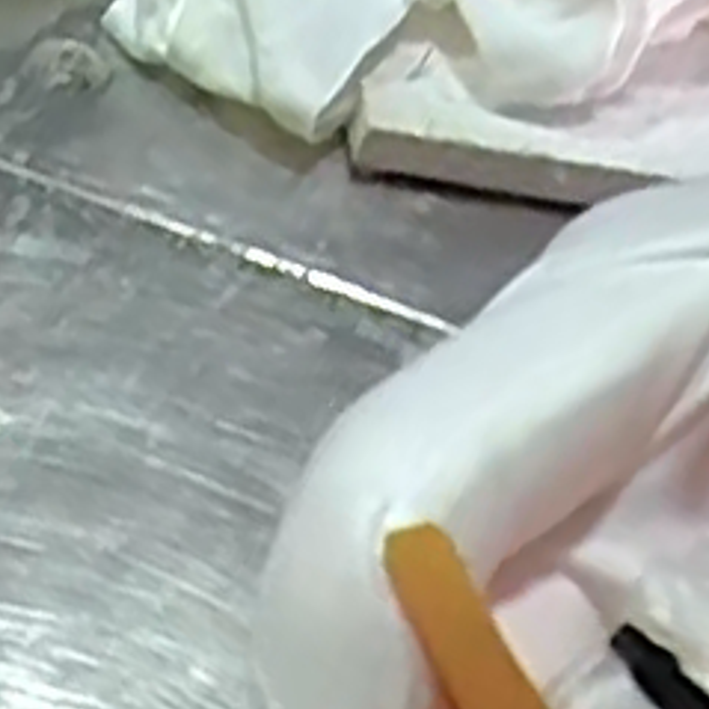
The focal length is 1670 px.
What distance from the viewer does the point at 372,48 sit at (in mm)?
372

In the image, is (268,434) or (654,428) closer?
(654,428)

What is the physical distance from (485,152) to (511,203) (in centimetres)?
1.8

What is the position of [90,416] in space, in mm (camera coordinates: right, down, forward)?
(-51, 12, 323)

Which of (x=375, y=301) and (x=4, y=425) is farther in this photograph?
(x=375, y=301)

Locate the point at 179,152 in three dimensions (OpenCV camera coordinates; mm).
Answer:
(-39, -46, 374)

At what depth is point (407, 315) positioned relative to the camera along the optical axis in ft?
1.180

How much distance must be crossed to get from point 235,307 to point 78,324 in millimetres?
34

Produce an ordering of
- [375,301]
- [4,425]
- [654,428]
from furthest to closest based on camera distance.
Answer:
[375,301], [4,425], [654,428]

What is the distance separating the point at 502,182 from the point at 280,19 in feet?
0.205

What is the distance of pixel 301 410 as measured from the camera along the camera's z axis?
338mm

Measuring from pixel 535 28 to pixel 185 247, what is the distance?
3.78 inches

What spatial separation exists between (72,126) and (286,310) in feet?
0.225

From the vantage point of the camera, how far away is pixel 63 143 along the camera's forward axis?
1.208 ft

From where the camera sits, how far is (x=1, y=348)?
33.0 centimetres

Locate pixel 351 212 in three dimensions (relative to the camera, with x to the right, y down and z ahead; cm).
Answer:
(-0.1, -3.2, 37.5)

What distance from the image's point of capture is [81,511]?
31.1cm

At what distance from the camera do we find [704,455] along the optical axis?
0.568ft

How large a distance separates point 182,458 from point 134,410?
0.045 feet

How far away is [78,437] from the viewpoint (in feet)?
1.050

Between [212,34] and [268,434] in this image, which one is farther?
[212,34]

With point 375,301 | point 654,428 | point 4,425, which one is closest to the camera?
point 654,428

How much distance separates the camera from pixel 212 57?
375mm
